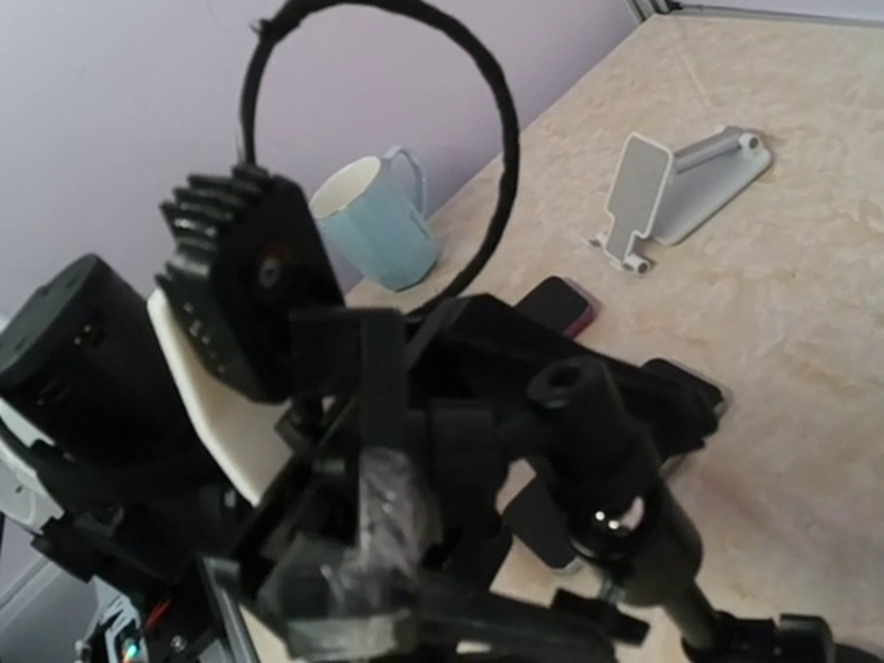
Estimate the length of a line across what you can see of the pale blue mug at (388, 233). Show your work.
True span ≈ 12.7 cm
Endpoints: (353, 163), (414, 285)
Span in pixels = √((414 - 353)² + (285 - 163)²) = 136 px
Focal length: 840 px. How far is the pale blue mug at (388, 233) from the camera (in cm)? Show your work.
Distance from the camera = focal length · true span / span in pixels = 840 · 12.7 / 136 = 78.4 cm
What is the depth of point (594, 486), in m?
0.186
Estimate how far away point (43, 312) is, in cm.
24.5
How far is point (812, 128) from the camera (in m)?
0.629
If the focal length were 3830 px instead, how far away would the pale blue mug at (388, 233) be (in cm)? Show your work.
Distance from the camera = focal length · true span / span in pixels = 3830 · 12.7 / 136 = 357.7 cm
